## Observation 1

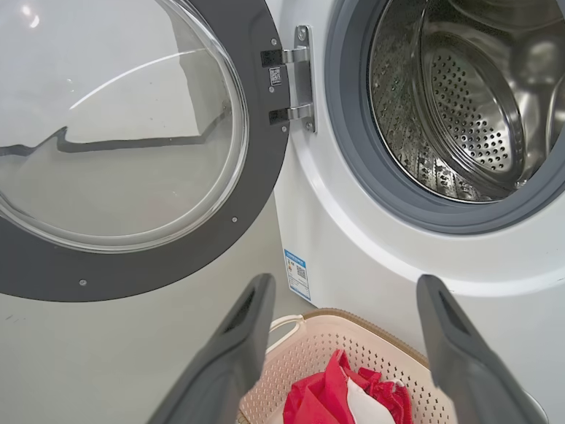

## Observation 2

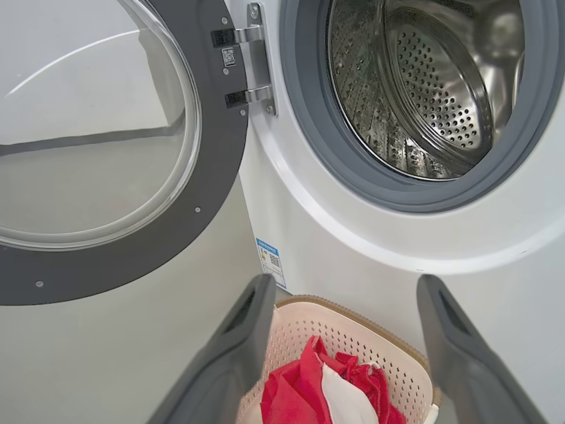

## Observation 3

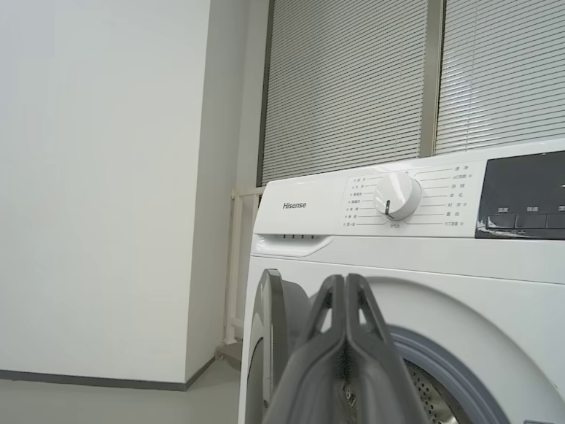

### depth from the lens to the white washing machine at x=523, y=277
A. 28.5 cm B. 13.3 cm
A

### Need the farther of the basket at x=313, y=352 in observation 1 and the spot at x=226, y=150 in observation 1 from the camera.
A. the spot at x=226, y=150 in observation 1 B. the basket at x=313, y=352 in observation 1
B

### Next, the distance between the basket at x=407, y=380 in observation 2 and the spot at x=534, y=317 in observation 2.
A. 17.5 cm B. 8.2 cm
A

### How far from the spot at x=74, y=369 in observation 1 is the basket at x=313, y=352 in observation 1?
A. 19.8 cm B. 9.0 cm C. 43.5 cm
C

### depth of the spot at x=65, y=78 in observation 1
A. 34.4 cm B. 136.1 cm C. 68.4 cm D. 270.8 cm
A

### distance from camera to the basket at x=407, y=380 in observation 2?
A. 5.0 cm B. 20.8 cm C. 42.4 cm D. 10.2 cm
C

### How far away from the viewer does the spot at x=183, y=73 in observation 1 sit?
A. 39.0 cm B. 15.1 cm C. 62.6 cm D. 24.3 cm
A

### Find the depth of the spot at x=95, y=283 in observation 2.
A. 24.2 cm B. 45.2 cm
B

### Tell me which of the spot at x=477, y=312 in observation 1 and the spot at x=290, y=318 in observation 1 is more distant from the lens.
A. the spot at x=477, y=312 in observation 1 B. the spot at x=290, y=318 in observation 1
B

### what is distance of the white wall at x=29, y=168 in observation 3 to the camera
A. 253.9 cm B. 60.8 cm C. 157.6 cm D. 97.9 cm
C

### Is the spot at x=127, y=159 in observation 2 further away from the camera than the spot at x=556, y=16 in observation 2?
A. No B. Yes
B

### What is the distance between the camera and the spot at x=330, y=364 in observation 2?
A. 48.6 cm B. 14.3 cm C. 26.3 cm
A

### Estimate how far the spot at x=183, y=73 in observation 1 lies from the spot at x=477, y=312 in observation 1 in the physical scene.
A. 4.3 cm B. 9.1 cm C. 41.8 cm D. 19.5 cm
C

